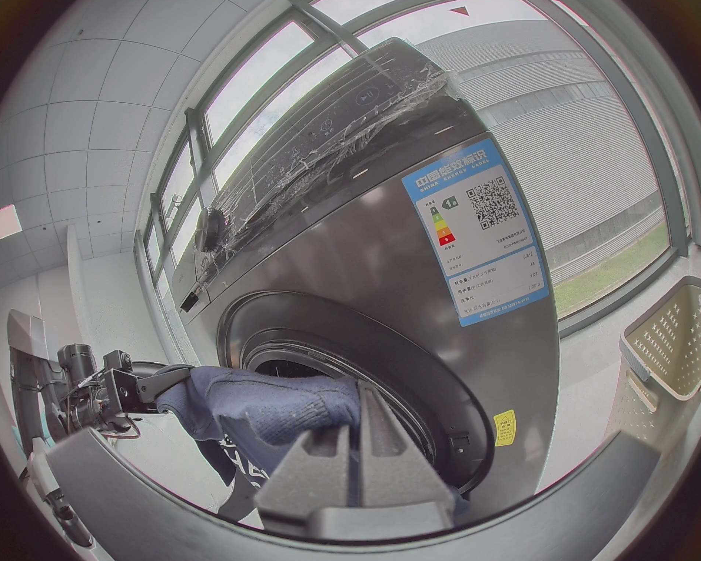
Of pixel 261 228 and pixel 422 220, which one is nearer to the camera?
pixel 422 220

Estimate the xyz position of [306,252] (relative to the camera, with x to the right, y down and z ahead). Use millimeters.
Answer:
(-37, -24, 160)

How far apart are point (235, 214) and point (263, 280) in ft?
0.260

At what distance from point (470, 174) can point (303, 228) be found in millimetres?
128

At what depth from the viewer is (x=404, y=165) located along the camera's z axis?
11.2 cm

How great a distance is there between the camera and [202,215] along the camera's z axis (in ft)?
0.671

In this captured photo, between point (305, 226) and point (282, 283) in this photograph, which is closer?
point (305, 226)

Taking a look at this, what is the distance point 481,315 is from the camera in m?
0.114

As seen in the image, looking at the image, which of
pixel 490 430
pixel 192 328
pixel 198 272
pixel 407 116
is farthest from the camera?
pixel 192 328

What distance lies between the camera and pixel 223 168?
50.67 inches

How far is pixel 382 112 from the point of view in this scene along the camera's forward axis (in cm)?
10.0

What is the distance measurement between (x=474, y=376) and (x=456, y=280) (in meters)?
0.080

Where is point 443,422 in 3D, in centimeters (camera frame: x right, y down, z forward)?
(9.2, 14.1, 15.2)

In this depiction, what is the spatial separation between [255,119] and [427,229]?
5.444ft

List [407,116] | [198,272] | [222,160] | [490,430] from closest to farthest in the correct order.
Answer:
[407,116], [490,430], [198,272], [222,160]

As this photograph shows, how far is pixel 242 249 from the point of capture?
191 millimetres

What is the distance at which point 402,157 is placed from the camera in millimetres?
111

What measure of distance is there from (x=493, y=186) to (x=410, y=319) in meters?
0.106

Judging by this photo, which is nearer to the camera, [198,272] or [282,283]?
[282,283]

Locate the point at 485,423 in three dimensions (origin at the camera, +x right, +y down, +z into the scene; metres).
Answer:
(0.123, 0.131, 0.127)

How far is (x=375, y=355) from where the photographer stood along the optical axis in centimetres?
16.5

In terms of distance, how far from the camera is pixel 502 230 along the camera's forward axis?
0.097 m

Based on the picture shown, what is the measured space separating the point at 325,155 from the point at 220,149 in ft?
6.024
